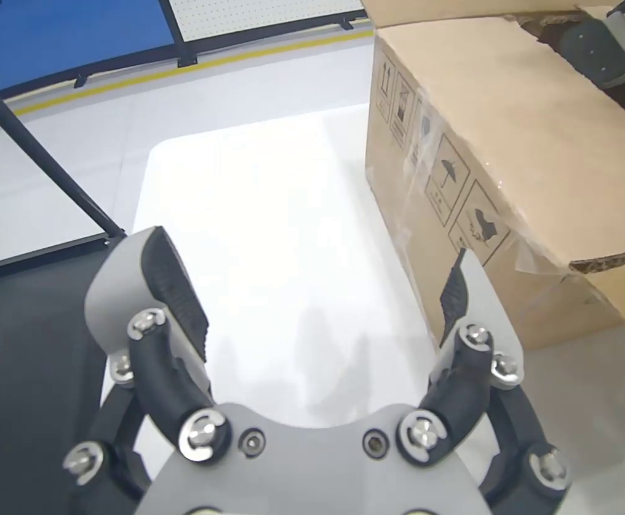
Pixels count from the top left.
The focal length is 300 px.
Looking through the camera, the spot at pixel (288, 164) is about 37.8 centimetres away.
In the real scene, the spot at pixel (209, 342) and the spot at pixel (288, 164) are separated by 23.7 centimetres, point to point.
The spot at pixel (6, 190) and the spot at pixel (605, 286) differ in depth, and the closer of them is the spot at pixel (605, 286).
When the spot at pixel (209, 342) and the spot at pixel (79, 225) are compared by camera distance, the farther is the spot at pixel (79, 225).
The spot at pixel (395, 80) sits 21.0 centimetres from the camera.
